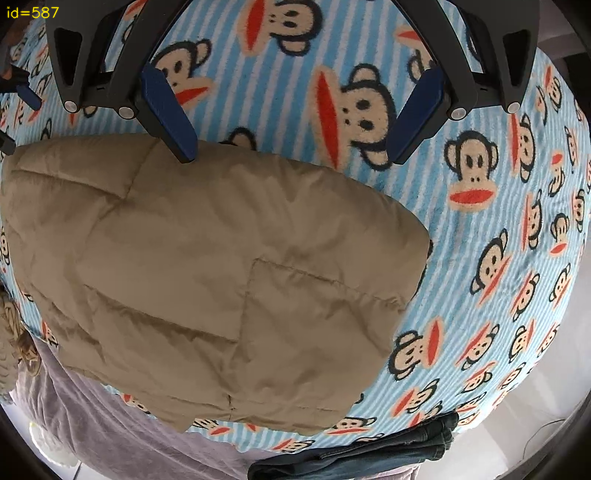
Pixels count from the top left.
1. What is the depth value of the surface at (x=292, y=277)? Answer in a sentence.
The surface at (x=292, y=277) sits 12.6 cm from the camera.
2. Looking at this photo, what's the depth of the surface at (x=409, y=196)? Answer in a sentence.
The camera sees the surface at (x=409, y=196) at a depth of 16.4 cm.
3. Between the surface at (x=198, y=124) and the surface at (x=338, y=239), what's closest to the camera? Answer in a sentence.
Of the two, the surface at (x=198, y=124) and the surface at (x=338, y=239), the one nearest the camera is the surface at (x=338, y=239).
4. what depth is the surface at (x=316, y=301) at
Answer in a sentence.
From where the picture was taken, the surface at (x=316, y=301) is about 13.0 cm away.
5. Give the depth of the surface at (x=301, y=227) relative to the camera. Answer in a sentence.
The depth of the surface at (x=301, y=227) is 12.3 cm.
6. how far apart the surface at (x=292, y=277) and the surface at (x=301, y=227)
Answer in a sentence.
The direct distance between the surface at (x=292, y=277) and the surface at (x=301, y=227) works out to 2.9 cm.
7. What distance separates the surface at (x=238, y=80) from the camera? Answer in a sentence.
The estimated depth of the surface at (x=238, y=80) from the camera is 14.5 cm.
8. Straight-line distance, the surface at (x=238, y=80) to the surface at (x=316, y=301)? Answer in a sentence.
The actual distance between the surface at (x=238, y=80) and the surface at (x=316, y=301) is close to 16.7 cm.
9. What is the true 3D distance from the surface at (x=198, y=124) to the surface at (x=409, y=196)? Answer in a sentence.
The vector from the surface at (x=198, y=124) to the surface at (x=409, y=196) has a length of 17.5 cm.
